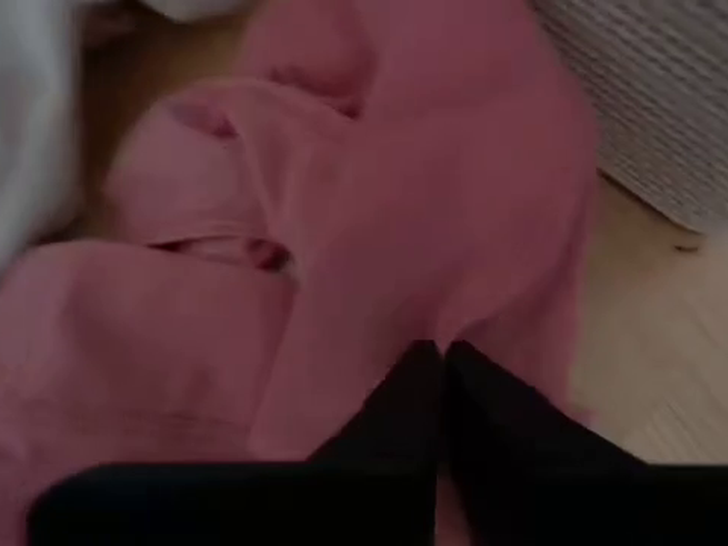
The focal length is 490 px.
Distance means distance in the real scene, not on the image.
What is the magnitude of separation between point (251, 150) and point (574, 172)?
0.085 m

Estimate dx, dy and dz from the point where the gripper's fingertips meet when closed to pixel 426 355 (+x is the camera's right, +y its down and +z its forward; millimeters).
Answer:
(-5, -3, -13)

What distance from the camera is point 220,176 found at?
14.1cm

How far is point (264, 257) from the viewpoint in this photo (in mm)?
138

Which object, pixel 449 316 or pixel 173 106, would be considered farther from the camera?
pixel 173 106

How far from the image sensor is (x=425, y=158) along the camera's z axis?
0.124m

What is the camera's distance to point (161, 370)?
0.131m

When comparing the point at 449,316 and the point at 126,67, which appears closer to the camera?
the point at 449,316

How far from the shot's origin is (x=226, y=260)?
0.139m

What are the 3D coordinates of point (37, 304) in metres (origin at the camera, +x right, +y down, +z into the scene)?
(-0.087, 0.008, 0.135)

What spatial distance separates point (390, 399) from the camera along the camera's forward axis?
7.6cm

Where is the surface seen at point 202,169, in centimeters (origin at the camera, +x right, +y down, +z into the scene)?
(-4.6, -3.0, 14.3)

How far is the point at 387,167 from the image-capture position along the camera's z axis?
12.5 centimetres

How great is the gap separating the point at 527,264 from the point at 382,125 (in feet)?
0.172

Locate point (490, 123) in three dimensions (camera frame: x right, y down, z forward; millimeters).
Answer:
(33, -38, 124)

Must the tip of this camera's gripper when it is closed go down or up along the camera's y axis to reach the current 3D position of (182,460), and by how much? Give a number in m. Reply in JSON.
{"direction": "down", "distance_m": 0.028}

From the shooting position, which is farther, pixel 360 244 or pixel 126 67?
pixel 126 67

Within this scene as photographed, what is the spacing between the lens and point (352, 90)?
15.1 centimetres

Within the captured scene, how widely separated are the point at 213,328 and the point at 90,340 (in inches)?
1.20

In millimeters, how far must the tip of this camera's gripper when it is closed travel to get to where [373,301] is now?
22

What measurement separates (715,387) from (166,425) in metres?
0.166

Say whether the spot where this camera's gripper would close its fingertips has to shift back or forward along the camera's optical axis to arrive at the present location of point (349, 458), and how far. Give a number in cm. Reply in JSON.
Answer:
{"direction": "back", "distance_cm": 4.9}

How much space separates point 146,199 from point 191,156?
0.019 meters

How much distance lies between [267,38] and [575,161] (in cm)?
10.6

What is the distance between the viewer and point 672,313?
6.18 inches
